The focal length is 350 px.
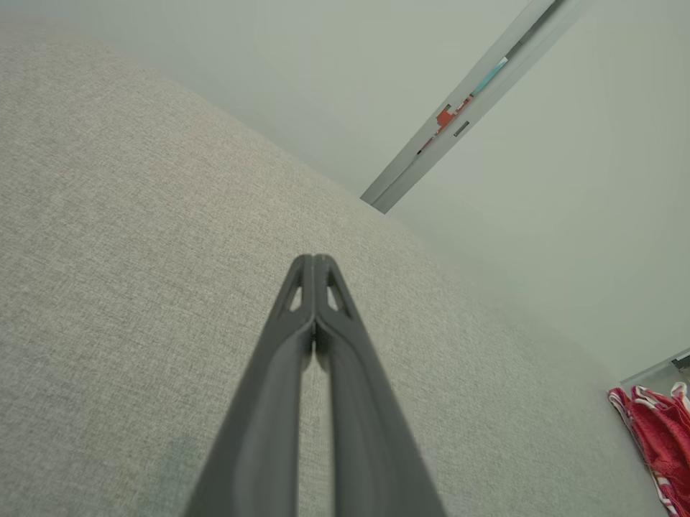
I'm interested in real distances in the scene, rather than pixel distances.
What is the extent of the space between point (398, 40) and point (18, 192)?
621mm

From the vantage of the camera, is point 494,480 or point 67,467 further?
point 494,480

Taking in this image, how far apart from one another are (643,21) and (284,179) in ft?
2.229

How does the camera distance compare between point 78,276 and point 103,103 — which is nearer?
point 78,276

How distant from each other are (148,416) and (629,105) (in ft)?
2.895

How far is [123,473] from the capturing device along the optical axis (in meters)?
0.131

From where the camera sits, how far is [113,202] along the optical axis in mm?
201

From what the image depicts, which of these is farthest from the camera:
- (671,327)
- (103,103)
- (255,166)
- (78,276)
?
(671,327)

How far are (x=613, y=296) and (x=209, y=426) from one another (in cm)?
109.0

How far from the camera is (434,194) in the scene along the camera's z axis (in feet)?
2.595

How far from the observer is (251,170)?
32.5 cm

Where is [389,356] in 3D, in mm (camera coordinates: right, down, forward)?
(32, 73, 271)

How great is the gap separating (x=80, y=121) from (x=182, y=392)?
212mm

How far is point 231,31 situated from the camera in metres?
0.586

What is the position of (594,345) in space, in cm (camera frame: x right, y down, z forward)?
(70.2, 24.6, 107.4)

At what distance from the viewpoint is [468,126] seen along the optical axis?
0.702m

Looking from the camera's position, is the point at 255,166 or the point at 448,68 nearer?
the point at 255,166

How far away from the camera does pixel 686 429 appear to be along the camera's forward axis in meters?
0.466

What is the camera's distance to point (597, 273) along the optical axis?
0.918 meters

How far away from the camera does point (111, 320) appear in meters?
0.159

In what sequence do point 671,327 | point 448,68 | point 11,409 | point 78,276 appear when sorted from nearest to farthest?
point 11,409 → point 78,276 → point 448,68 → point 671,327

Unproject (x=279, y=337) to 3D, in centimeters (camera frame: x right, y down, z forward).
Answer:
(-1.3, 1.6, 7.2)

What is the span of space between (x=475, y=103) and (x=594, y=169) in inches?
11.50
